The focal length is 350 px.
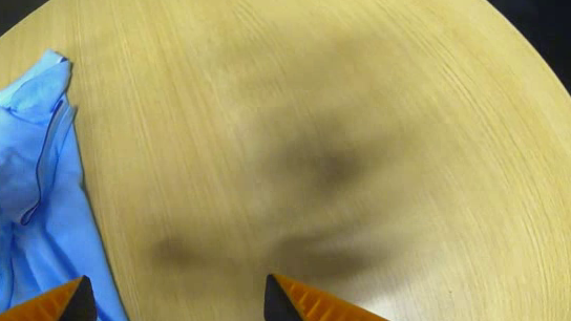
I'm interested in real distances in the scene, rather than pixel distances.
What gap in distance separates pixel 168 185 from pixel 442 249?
8.60 inches

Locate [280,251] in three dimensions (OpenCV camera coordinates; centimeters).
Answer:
(0.0, 7.1, 22.7)

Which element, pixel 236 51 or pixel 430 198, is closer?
pixel 430 198

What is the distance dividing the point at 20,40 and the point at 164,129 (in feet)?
1.247

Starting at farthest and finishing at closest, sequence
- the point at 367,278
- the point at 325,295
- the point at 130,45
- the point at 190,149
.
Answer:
the point at 130,45 > the point at 190,149 > the point at 367,278 > the point at 325,295

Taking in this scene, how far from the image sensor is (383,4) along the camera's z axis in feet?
0.937

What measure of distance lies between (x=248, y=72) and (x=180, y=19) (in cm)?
12.7

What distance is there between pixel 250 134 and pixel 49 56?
30.8 centimetres

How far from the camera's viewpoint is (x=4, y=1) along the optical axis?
1.111ft

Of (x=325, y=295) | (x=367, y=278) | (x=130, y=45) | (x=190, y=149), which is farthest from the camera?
(x=130, y=45)

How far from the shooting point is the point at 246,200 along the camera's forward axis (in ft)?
0.795

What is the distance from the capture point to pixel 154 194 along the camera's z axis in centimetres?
25.4

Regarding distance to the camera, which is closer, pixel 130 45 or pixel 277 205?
pixel 277 205

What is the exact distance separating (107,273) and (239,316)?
11.6 cm

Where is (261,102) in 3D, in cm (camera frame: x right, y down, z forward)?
(-1.8, -5.3, 26.9)

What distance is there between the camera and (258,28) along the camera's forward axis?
300mm

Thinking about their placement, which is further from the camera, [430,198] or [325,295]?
[430,198]

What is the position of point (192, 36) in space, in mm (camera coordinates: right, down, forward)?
(-88, -144, 311)

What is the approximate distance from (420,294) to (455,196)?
0.257ft

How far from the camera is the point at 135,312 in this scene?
22.3 cm

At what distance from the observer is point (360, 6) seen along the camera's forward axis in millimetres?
288

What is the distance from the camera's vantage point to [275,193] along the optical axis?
0.241 meters

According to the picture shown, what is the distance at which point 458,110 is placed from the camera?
24.2 cm
